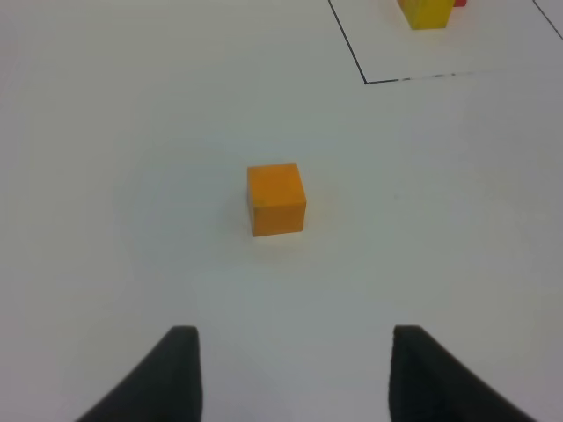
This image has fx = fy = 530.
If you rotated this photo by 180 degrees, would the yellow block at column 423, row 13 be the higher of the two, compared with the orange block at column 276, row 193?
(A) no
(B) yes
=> (A)
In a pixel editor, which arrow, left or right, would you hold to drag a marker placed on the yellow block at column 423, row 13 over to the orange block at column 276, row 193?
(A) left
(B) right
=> (A)
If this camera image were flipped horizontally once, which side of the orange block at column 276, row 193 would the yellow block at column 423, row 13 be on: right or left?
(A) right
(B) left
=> (B)
